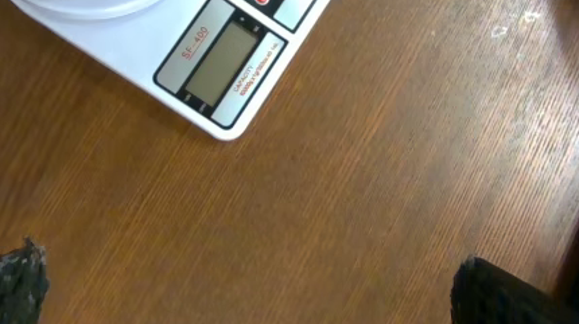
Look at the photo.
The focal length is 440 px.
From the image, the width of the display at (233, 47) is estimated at 21 mm.
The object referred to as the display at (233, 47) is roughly 50 mm long.
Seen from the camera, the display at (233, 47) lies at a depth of 268 mm.
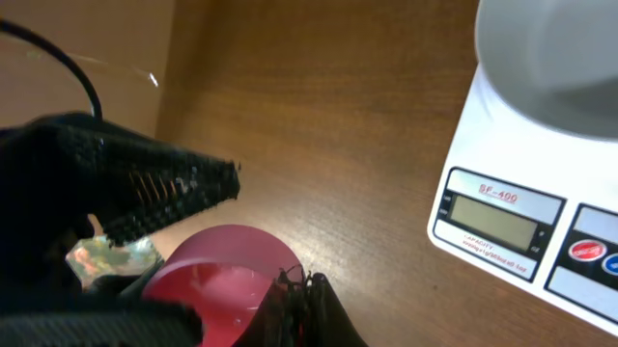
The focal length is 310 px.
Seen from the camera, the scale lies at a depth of 192 mm.
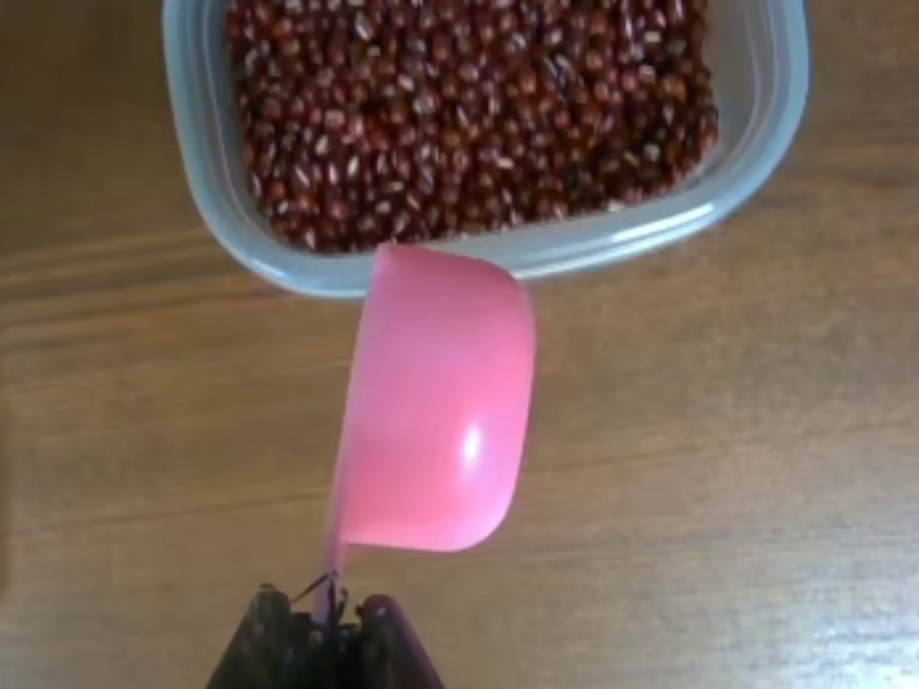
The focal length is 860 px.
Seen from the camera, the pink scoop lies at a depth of 109 mm.
